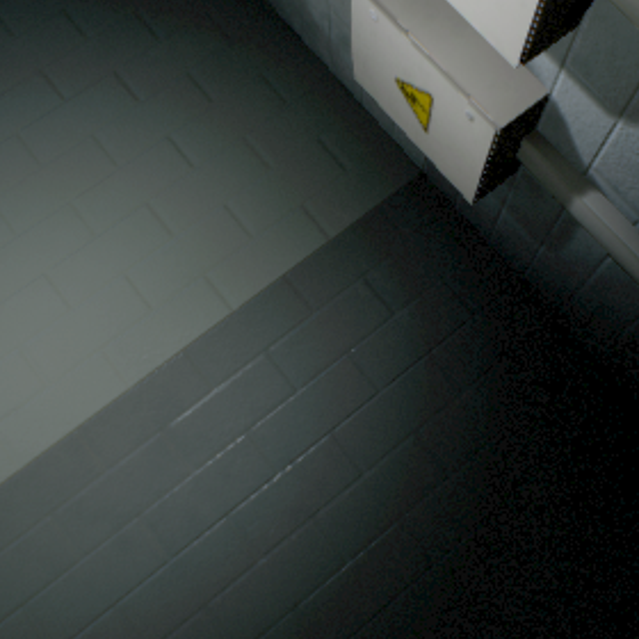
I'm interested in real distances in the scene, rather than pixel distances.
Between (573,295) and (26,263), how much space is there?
5.76ft

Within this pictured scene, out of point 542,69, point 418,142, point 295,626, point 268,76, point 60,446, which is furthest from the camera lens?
point 268,76

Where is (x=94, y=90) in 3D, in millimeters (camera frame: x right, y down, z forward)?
(-783, -811, 2662)

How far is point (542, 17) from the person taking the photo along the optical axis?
1239 mm

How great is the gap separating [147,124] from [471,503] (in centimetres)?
168

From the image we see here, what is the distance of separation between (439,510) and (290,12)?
1.77 metres

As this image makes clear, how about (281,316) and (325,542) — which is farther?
(281,316)

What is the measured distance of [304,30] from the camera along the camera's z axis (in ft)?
8.55

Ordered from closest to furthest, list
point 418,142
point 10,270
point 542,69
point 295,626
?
point 542,69
point 418,142
point 295,626
point 10,270

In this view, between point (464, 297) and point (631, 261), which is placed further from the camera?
point (464, 297)

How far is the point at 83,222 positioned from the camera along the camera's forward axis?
2516 mm

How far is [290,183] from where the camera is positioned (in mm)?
2515

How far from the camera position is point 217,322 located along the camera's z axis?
2.39 m

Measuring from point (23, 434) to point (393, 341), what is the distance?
3.87 feet

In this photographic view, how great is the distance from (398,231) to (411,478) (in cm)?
81

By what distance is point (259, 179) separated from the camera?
8.29 feet

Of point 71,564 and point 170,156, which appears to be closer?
point 71,564

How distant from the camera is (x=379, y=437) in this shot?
225 centimetres

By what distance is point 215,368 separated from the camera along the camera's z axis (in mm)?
2343

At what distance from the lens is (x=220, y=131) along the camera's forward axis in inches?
102

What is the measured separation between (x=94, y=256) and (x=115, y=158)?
0.36 meters

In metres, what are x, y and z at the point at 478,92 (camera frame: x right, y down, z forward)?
(0.36, -0.50, 1.60)

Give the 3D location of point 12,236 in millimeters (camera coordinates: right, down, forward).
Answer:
(-1007, -276, 2516)
